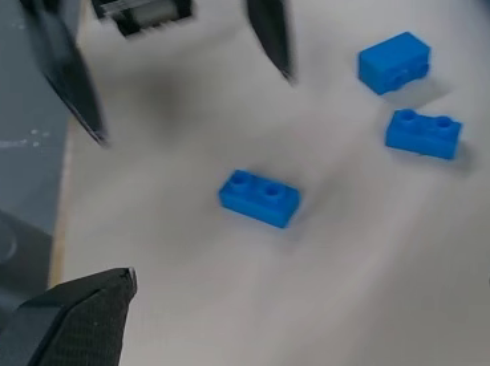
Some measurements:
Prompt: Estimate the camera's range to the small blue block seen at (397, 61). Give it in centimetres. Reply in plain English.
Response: The small blue block seen at (397, 61) has a depth from the camera of 25.6 centimetres.

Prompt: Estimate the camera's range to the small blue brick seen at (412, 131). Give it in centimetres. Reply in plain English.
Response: The small blue brick seen at (412, 131) has a depth from the camera of 23.4 centimetres.

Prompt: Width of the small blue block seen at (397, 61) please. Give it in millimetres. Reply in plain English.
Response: The small blue block seen at (397, 61) is roughly 23 millimetres across.

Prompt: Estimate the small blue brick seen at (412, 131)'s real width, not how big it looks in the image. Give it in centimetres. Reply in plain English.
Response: Edge to edge, the small blue brick seen at (412, 131) spans 1.6 centimetres.

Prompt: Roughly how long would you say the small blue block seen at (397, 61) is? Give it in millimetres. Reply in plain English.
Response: Measured end to end, the small blue block seen at (397, 61) is approximately 36 millimetres.

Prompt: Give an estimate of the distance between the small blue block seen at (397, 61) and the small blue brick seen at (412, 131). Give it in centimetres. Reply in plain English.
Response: Measured in 3D, the distance from the small blue block seen at (397, 61) to the small blue brick seen at (412, 131) is 4.5 centimetres.

